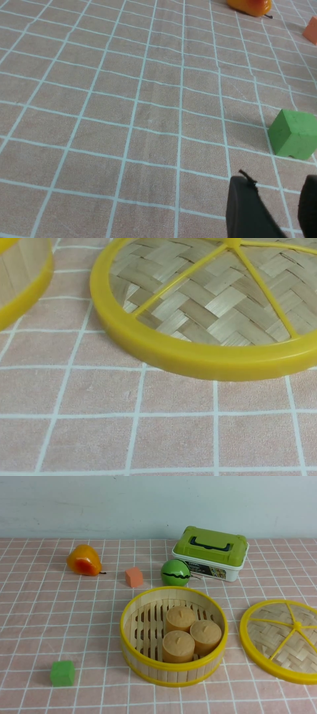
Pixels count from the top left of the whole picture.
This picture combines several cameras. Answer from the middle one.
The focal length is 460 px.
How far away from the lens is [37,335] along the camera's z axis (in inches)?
13.74

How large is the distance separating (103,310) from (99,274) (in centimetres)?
4.7

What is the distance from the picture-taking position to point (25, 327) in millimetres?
357

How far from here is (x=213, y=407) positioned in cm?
28.5

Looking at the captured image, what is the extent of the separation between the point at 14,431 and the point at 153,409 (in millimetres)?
81

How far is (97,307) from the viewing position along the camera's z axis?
0.343 m

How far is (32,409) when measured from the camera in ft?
0.976

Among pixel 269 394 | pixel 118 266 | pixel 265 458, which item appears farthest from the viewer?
pixel 118 266

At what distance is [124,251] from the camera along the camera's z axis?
1.284 ft

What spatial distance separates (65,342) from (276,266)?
0.164 meters

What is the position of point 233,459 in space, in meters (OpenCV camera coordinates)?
(0.042, 0.057, 0.256)

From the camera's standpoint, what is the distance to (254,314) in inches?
12.10

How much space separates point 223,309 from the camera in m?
0.312

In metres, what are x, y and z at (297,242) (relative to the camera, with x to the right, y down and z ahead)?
(0.114, -0.095, 0.366)

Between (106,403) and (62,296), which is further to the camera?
(62,296)

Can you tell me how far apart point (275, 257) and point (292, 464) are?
16.7 cm

